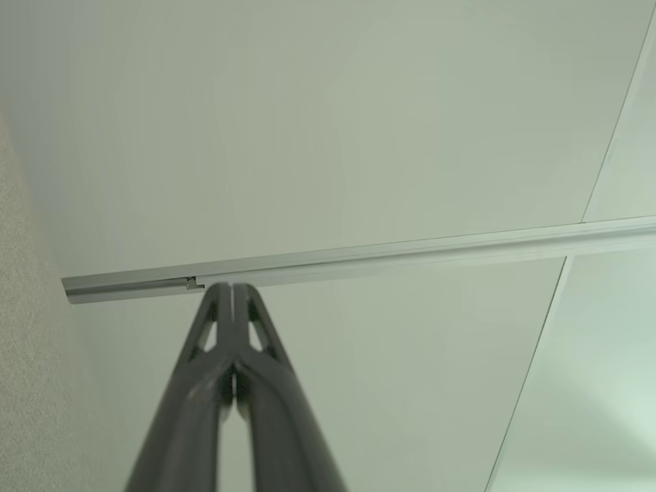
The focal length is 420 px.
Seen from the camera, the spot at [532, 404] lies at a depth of 123.3 cm.
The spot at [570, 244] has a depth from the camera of 98.3 cm.
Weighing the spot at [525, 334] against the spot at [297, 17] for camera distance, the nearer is the spot at [297, 17].
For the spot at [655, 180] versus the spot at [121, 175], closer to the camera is the spot at [121, 175].
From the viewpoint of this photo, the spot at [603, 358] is 120.3 cm away.
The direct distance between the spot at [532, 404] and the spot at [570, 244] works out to 50.3 cm.
